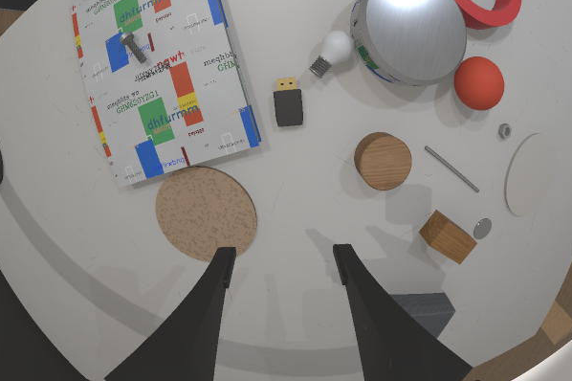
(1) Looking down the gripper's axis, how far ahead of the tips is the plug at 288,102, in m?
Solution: 0.094 m along the approach axis.
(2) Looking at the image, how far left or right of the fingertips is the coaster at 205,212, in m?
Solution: Something like 0.067 m left.
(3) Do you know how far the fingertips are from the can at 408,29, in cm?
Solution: 15.3 cm away.
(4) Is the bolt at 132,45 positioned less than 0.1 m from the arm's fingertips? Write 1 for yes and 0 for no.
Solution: 0
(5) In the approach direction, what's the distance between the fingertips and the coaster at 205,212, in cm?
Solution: About 10.0 cm along the axis.
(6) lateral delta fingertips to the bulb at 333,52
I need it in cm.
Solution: Estimate: 3.4 cm right.
